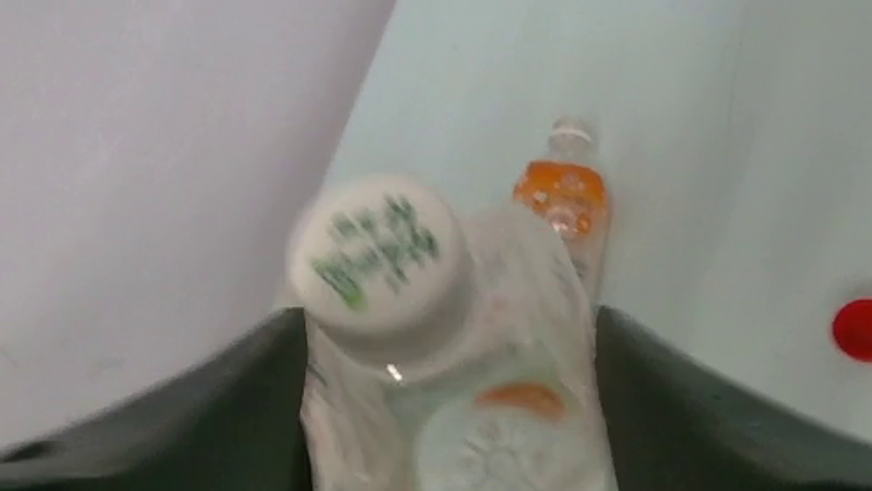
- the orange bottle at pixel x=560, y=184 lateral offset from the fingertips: 7 centimetres right
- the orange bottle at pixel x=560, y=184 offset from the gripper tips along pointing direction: 25 centimetres
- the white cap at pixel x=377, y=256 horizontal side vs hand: Left
